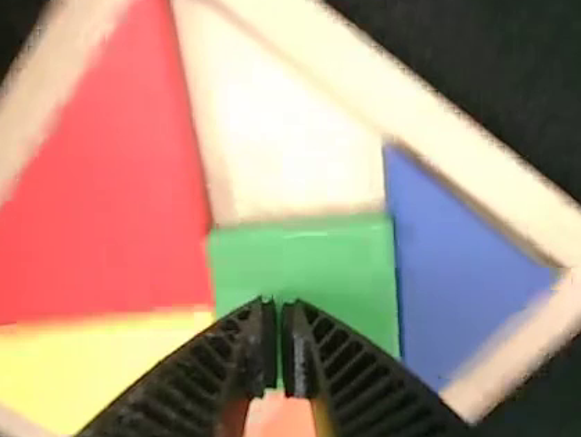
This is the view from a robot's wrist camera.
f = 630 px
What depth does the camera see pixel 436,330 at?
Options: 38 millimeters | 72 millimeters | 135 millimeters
135 millimeters
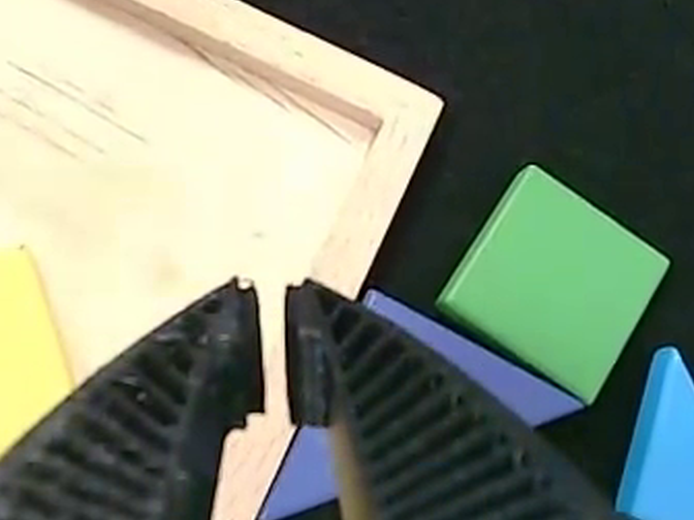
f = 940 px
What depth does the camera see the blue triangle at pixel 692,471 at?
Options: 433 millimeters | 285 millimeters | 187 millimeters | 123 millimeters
187 millimeters
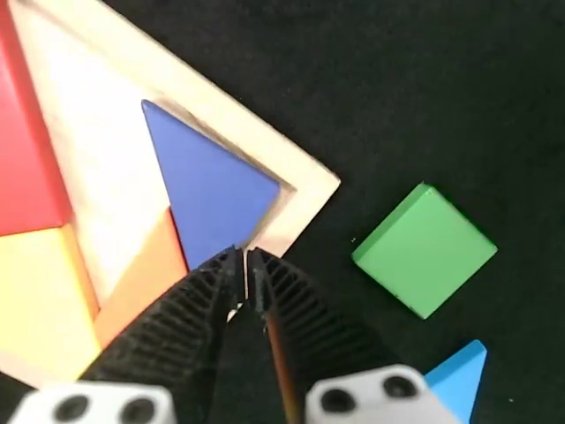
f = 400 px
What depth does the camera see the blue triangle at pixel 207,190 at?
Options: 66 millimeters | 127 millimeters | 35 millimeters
127 millimeters
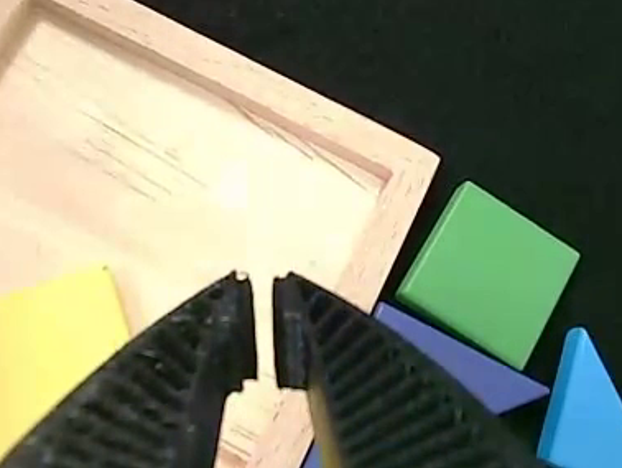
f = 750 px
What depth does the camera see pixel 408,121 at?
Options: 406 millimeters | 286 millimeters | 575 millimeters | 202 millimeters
202 millimeters
